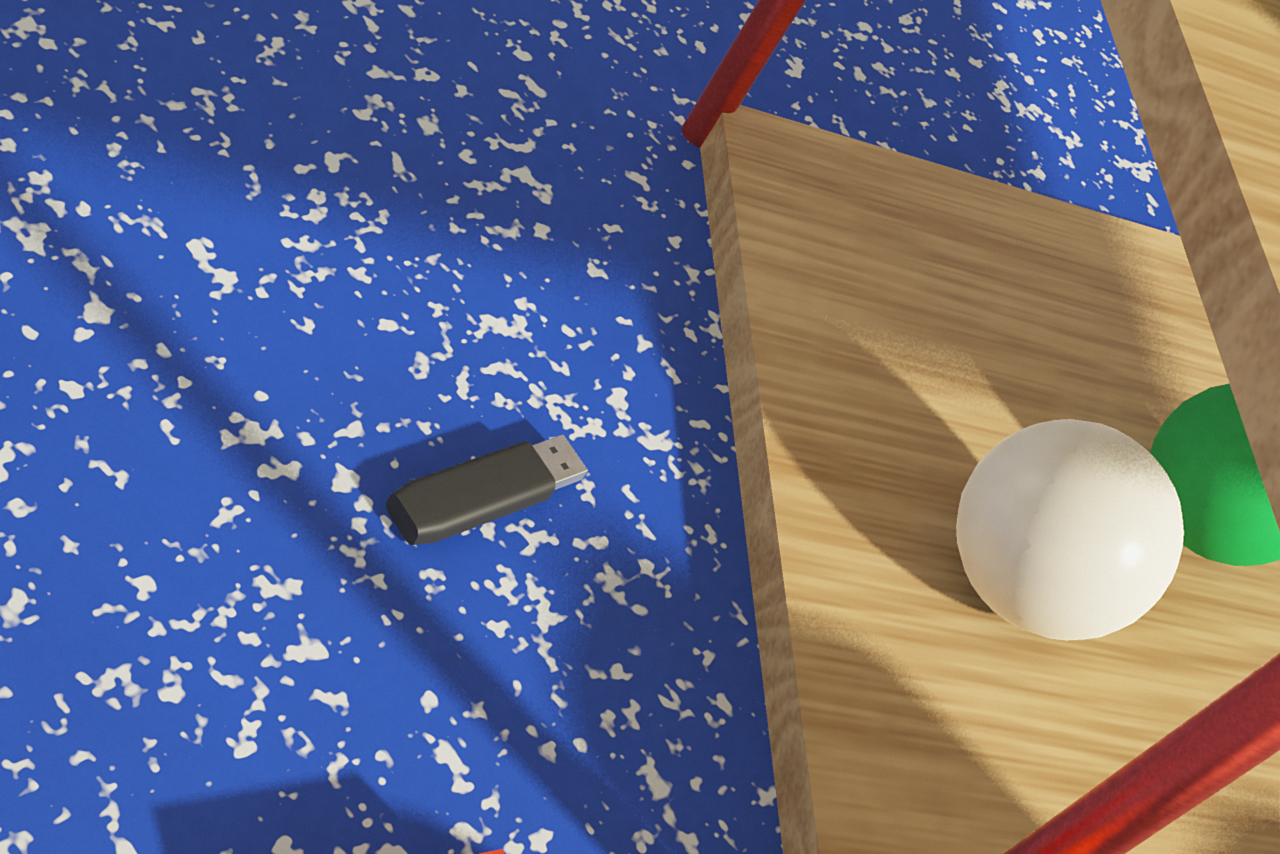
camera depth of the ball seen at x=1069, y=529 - 0.429 m.
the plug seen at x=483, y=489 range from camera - 0.431 m.
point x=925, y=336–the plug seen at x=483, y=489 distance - 0.160 m.
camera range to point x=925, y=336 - 0.525 m.
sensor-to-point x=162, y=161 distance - 0.463 m.
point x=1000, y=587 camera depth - 0.443 m.
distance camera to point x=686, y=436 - 0.483 m.
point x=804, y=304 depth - 0.511 m.
